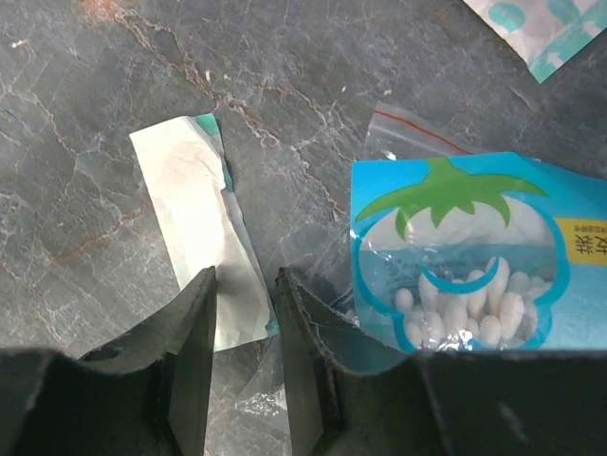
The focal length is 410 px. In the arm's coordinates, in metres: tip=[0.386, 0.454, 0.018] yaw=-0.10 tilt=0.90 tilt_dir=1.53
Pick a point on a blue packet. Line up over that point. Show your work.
Blue packet: pixel (497, 237)
Where the gripper would land: (247, 274)
Gap right in the image ≈ 0.075 m
Gap up in the image ≈ 0.015 m
Image right, in the arm's axes = (cos(yaw), sin(yaw)) = (cos(-0.10), sin(-0.10)) = (0.995, -0.100)
Image up, in the arm's axes = (-sin(yaw), cos(yaw)) = (0.100, 0.995)
Move = gap right * image right + gap up * image up = 0.075 * (0.995, -0.100) + 0.015 * (0.100, 0.995) = (0.076, 0.007) m
Target = tip + move = (0.386, 0.454) + (0.076, 0.007) = (0.462, 0.461) m
Length of the move = sqrt(0.076^2 + 0.007^2) = 0.076 m
Lined up before the move (within 0.02 m)? 0.076 >= 0.02, so no
